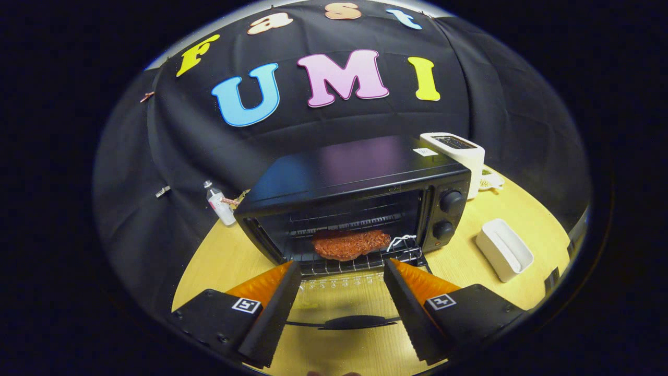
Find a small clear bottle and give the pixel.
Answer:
(219,203)

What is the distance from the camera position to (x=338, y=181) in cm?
21.1

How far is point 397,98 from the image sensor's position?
63.3 centimetres

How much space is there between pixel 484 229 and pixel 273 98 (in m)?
0.820

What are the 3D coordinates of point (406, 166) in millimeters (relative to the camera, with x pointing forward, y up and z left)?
(213, 42, -90)

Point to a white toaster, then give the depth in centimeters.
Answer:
(459, 151), 31.2 centimeters

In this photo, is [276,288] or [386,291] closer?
[276,288]

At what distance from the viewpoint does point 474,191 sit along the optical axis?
34.5 cm

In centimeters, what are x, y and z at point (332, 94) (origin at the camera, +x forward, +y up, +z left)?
(59.3, 47.5, 2.7)

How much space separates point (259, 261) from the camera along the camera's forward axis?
345mm

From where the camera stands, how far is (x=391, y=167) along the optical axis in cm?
22.0

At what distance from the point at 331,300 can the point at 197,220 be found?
820 millimetres

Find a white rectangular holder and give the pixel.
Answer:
[503, 249]

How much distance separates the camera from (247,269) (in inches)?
12.79

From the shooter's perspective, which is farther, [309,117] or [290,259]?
[309,117]

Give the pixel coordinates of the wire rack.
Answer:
[360, 263]

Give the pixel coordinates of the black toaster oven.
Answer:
(360, 201)

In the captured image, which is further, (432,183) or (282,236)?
(282,236)

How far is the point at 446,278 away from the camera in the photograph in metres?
0.212

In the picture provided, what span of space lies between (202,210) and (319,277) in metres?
0.797

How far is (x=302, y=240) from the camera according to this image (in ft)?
1.060

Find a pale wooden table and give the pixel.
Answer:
(527, 219)

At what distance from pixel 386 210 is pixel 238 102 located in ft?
2.422
